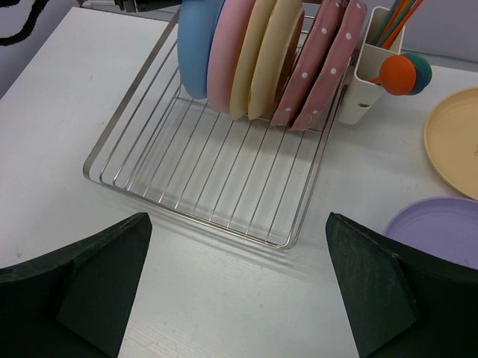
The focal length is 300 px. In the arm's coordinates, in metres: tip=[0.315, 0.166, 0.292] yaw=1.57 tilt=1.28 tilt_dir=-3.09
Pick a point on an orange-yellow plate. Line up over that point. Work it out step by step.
Orange-yellow plate: at (455, 142)
Where the gripper would land: (272, 277)
Gap right in the picture ≈ 0.284 m
Gap up in the picture ≈ 0.188 m
Picture right, in the arm's axes = (cos(yaw), sin(yaw)) = (cos(1.57), sin(1.57)) = (0.001, 1.000)
Picture up, in the arm's axes = (-sin(yaw), cos(yaw)) = (-1.000, 0.001)
Move = gap right × picture right + gap up × picture up = 0.284 × (0.001, 1.000) + 0.188 × (-1.000, 0.001) = (-0.188, 0.284) m
New position = tip + move = (0.315, 0.166) + (-0.188, 0.284) = (0.127, 0.450) m
Length of the move = √((-0.188)² + 0.284²) = 0.341 m
Lined up already (within 0.02 m)? 0.341 ≥ 0.02, so no
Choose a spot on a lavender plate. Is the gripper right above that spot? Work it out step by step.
Lavender plate: at (441, 230)
Where the gripper would land: (272, 277)
Gap right in the picture ≈ 0.232 m
Gap up in the picture ≈ 0.056 m
Picture right, in the arm's axes = (cos(yaw), sin(yaw)) = (cos(1.57), sin(1.57)) = (0.001, 1.000)
Picture up, in the arm's axes = (-sin(yaw), cos(yaw)) = (-1.000, 0.001)
Move = gap right × picture right + gap up × picture up = 0.232 × (0.001, 1.000) + 0.056 × (-1.000, 0.001) = (-0.056, 0.232) m
New position = tip + move = (0.315, 0.166) + (-0.056, 0.232) = (0.259, 0.398) m
Length of the move = √((-0.056)² + 0.232²) = 0.239 m
Lined up (within 0.02 m)? 0.239 ≥ 0.02, so no
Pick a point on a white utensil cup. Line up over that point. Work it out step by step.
White utensil cup: at (366, 67)
Where the gripper would land: (272, 277)
Gap right in the picture ≈ 0.141 m
Gap up in the picture ≈ 0.245 m
Picture right, in the arm's axes = (cos(yaw), sin(yaw)) = (cos(1.57), sin(1.57)) = (0.001, 1.000)
Picture up, in the arm's axes = (-sin(yaw), cos(yaw)) = (-1.000, 0.001)
Move = gap right × picture right + gap up × picture up = 0.141 × (0.001, 1.000) + 0.245 × (-1.000, 0.001) = (-0.245, 0.141) m
New position = tip + move = (0.315, 0.166) + (-0.245, 0.141) = (0.070, 0.307) m
Length of the move = √((-0.245)² + 0.141²) = 0.283 m
Lined up already (within 0.02 m)? 0.283 ≥ 0.02, so no
